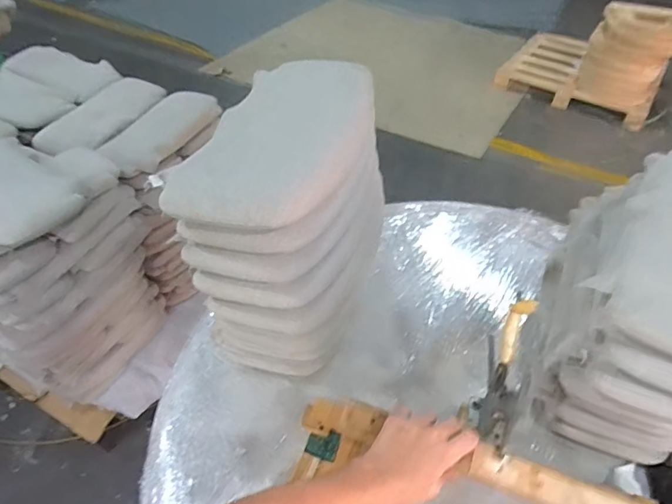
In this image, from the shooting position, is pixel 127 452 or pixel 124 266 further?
pixel 127 452

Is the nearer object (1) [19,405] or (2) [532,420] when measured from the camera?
(2) [532,420]

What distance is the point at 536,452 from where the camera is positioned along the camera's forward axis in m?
0.77

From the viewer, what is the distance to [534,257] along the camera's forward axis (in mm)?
1090

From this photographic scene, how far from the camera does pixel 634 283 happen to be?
0.56 m

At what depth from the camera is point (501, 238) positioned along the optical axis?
114.1 centimetres

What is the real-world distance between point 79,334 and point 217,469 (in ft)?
2.78

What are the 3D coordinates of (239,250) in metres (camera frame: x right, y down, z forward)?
(-0.130, -0.002, 0.627)

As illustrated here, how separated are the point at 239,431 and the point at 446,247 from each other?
62.6 cm

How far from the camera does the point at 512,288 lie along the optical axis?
3.353 feet

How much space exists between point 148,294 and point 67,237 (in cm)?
46.6

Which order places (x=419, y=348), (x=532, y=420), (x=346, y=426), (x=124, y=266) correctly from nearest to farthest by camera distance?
(x=346, y=426), (x=532, y=420), (x=419, y=348), (x=124, y=266)

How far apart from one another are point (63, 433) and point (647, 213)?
76.10 inches

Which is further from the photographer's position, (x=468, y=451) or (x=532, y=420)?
(x=532, y=420)

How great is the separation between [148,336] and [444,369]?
3.939 feet

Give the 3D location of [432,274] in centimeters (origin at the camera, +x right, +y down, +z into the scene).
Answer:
(22.1, 5.2, 105.9)

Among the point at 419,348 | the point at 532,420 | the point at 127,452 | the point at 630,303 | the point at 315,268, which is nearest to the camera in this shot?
the point at 630,303

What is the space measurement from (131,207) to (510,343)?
107.4cm

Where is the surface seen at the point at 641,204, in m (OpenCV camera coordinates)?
(0.450, -0.070, 0.683)

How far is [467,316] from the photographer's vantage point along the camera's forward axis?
96.7 centimetres

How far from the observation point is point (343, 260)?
75.8 centimetres

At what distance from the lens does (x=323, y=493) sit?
0.44m

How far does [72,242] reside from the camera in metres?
1.20
